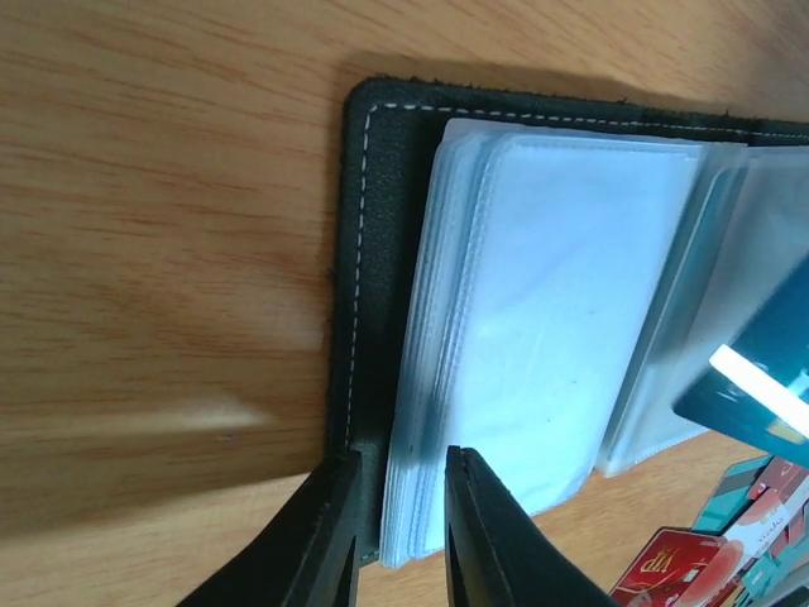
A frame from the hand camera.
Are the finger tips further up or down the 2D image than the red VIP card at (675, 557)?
up
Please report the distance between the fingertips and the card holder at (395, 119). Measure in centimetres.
approx. 6.4 centimeters
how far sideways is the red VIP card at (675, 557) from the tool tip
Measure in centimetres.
right by 13.2 centimeters
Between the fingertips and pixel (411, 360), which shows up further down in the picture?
the fingertips
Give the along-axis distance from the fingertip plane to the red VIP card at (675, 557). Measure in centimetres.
approx. 9.2 centimeters
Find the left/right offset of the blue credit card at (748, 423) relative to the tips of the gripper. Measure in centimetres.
right by 8.9 centimeters
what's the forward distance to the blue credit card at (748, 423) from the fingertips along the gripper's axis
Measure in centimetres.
approx. 3.1 centimeters
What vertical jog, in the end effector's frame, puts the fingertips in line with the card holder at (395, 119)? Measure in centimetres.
up by 6.4 centimeters
